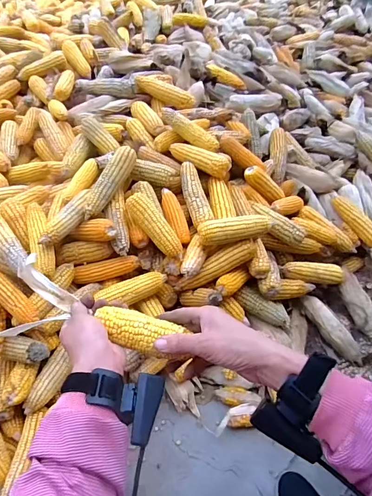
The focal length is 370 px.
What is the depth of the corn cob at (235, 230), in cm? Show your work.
Edge pixels: (199, 235), (272, 222)
True span: about 16.2 cm
Span in pixels = sqrt((272 - 199)^2 + (235 - 222)^2) = 74 px
Depth = focal length * true span / span in pixels = 370 * 16.2 / 74 = 81.0 cm
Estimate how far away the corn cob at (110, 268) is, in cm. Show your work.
Edge pixels: (73, 278), (140, 263)
True span: about 15.4 cm
Span in pixels = sqrt((140 - 73)^2 + (278 - 263)^2) = 69 px
Depth = focal length * true span / span in pixels = 370 * 15.4 / 69 = 82.6 cm
